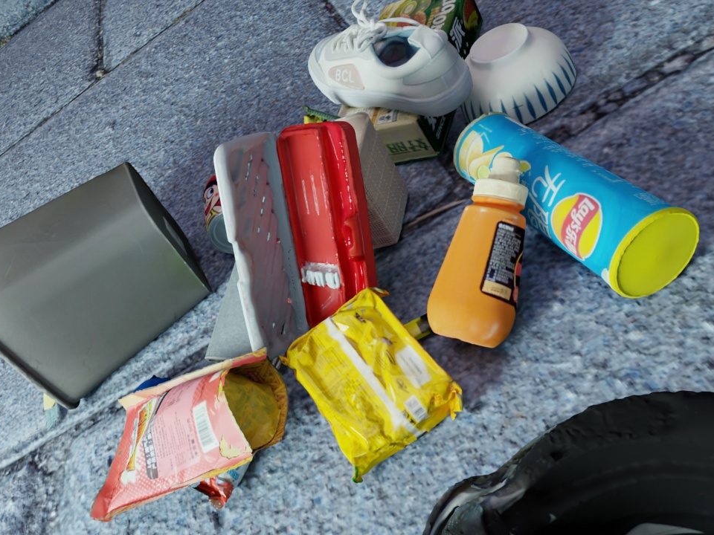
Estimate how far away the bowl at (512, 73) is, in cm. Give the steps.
Endpoints: (468, 68), (576, 69)
Real size ≈ 10.9 cm
Size in the image = √((576 - 468)² + (69 - 68)²) = 108 px
Focal length ≈ 680 px
Distance from the camera = focal length × real size / size in the image = 680 × 10.9 / 108 = 68.6 cm
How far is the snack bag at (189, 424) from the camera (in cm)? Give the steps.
Endpoints: (98, 491), (287, 414)
Real size ≈ 18.4 cm
Size in the image = √((287 - 98)² + (491 - 414)²) = 204 px
Distance from the camera = focal length × real size / size in the image = 680 × 18.4 / 204 = 61.3 cm
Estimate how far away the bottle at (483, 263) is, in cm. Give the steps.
Endpoints: (512, 157), (461, 341)
Real size ≈ 15.1 cm
Size in the image = √((512 - 461)² + (341 - 157)²) = 191 px
Distance from the camera = focal length × real size / size in the image = 680 × 15.1 / 191 = 53.8 cm
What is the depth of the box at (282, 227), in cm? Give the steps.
Endpoints: (287, 127), (285, 353)
Real size ≈ 19.6 cm
Size in the image = √((287 - 285)² + (353 - 127)²) = 226 px
Distance from the camera = focal length × real size / size in the image = 680 × 19.6 / 226 = 59.0 cm
